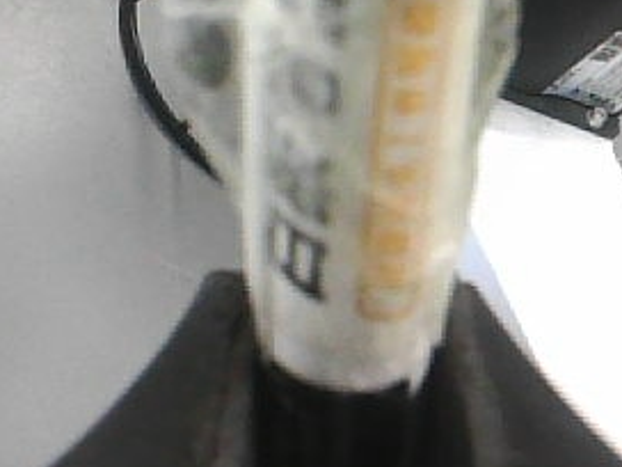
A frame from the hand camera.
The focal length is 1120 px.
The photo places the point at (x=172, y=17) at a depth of four inches.
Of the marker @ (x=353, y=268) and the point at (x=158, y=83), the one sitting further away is the point at (x=158, y=83).
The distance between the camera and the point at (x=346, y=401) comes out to four inches.
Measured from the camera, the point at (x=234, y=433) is four inches away.
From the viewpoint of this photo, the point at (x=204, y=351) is four inches away.
